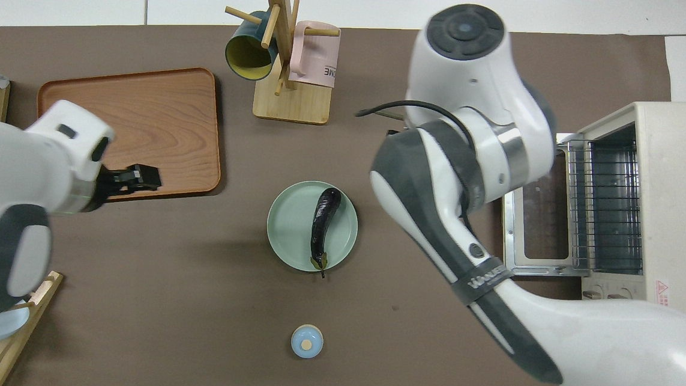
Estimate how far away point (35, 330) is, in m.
0.82
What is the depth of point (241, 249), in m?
0.85
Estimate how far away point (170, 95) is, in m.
0.87
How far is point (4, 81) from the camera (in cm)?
86.7
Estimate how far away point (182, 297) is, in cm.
83.9
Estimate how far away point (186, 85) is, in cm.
87.2
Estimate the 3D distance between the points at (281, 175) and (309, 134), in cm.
10.6
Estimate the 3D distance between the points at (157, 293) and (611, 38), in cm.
110.7
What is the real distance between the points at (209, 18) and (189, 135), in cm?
26.3
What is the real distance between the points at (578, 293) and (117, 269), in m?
0.94
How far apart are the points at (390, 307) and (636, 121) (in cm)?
54.1
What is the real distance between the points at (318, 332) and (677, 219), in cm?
63.9
